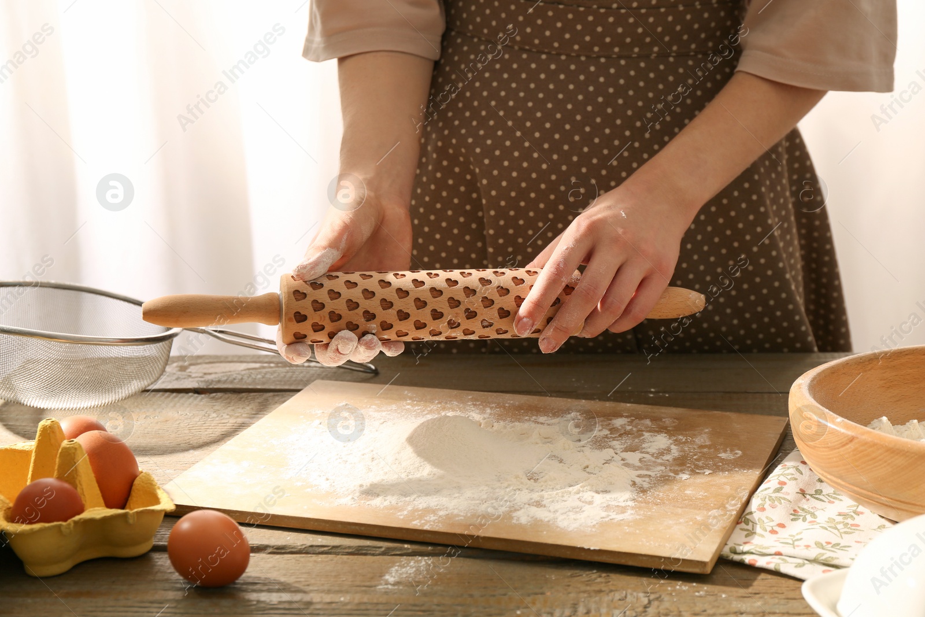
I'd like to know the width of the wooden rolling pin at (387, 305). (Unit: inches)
~1.7 inches
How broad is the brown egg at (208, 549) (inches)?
~1.8 inches
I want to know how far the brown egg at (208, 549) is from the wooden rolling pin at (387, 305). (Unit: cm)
~22.1 centimetres
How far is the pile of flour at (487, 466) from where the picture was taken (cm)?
~74.7 centimetres
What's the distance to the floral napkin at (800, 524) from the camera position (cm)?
~66.1 centimetres
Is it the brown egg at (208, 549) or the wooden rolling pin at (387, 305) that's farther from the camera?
the wooden rolling pin
